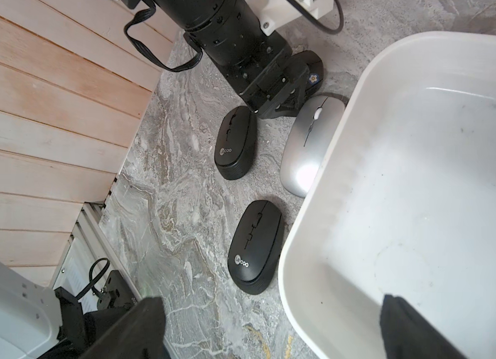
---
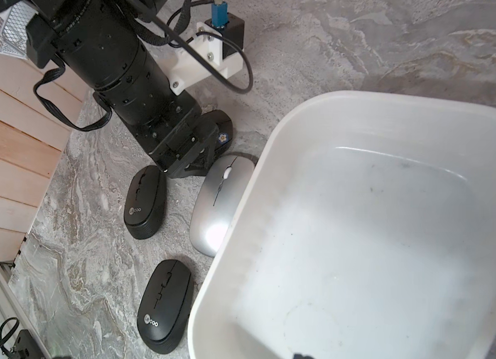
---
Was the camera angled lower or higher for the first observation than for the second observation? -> lower
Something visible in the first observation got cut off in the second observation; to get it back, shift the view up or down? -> down
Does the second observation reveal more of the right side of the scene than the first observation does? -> yes
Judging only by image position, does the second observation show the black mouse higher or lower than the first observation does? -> lower
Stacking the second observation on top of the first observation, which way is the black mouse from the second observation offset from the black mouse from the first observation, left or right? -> left
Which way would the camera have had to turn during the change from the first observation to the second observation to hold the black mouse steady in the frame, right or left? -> left
